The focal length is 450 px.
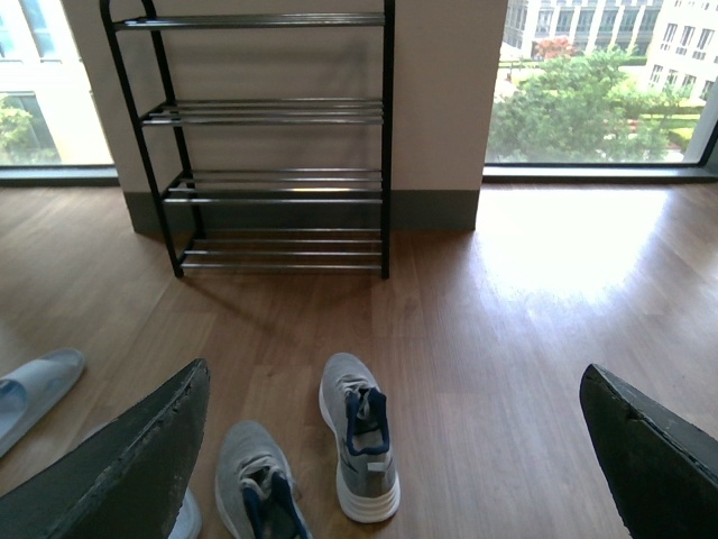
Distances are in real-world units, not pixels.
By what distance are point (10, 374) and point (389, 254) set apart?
2.662ft

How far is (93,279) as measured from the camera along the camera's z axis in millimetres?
1047

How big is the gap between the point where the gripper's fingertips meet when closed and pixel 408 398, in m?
0.690

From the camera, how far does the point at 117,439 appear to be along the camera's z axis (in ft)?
0.237

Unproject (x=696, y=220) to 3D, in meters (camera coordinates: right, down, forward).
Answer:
(1.024, -0.164, 1.344)

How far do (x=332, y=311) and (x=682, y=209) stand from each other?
1.209 meters

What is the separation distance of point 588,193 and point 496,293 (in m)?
0.752

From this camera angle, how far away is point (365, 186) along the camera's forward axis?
1.182 meters

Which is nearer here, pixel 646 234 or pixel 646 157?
pixel 646 234

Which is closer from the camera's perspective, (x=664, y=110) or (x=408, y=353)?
(x=408, y=353)

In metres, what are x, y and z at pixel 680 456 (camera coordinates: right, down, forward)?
(0.052, 0.030, 0.072)

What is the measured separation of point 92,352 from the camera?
2.760ft

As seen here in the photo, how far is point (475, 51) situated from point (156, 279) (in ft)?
2.970

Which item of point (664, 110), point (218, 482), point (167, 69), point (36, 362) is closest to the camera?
point (218, 482)

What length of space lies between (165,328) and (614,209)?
1.338 meters

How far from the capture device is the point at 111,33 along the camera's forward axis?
0.788 metres

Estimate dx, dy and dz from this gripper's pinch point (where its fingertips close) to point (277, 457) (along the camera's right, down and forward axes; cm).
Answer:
(-12.2, 23.3, 52.2)

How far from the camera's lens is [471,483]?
638 mm

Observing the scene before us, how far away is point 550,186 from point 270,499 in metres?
1.418

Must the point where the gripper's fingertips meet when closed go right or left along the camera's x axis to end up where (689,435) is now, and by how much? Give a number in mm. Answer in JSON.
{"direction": "right", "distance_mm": 48}

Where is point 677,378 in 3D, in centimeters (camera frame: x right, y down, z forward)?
(56.9, 18.7, 79.1)

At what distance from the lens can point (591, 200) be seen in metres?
1.463

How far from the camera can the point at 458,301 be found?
0.988 m

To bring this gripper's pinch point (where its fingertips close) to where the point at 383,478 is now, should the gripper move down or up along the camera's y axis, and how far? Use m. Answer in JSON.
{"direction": "down", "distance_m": 0.245}

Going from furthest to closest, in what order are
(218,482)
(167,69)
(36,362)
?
(167,69), (36,362), (218,482)

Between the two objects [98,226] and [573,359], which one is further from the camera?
[98,226]

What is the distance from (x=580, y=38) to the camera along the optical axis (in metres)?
1.467
